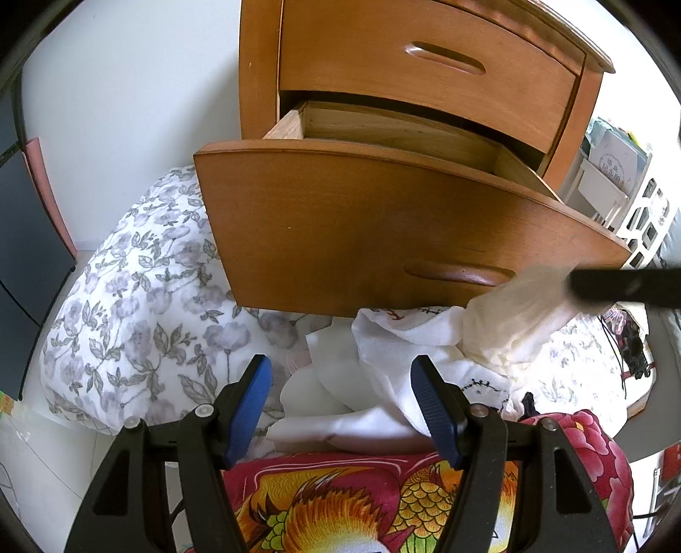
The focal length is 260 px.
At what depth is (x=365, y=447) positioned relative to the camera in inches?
6.07

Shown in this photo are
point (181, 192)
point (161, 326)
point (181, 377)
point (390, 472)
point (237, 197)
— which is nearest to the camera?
point (390, 472)

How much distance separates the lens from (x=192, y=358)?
1.012 feet

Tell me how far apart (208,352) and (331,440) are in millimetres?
232

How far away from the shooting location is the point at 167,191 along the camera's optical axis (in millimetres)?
554

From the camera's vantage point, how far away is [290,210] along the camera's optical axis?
0.481 feet

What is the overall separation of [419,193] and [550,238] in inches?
4.44

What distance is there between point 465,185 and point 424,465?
0.155 meters

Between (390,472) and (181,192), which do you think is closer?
(390,472)

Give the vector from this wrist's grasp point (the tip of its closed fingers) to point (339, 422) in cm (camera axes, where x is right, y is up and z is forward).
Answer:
(0.0, -5.2, 3.0)

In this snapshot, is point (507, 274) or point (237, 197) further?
point (507, 274)

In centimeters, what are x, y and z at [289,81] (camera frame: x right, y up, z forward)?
(-5.8, 24.4, 22.6)

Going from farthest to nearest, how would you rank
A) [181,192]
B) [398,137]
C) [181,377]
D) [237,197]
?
[181,192] > [398,137] > [181,377] > [237,197]

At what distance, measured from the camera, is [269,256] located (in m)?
0.177

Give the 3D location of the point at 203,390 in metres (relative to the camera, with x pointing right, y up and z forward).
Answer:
(-0.174, -0.125, 0.285)

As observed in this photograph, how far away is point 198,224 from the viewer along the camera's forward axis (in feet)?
1.554

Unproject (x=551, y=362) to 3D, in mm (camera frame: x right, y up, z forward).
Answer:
(389, -129, 349)

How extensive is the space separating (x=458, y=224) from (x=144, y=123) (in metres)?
0.949

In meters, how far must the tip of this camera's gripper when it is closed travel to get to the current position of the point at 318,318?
0.242

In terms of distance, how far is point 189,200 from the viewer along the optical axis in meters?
0.527

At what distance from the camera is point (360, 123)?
0.354m

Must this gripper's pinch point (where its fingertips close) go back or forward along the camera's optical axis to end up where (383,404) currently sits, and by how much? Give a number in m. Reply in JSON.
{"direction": "forward", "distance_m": 0.020}

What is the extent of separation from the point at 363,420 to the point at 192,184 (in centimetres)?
69.3

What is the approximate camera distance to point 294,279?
7.72 inches

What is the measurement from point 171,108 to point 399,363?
0.880 metres

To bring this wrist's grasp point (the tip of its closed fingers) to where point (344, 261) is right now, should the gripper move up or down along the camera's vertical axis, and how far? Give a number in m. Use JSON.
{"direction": "up", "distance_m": 0.056}
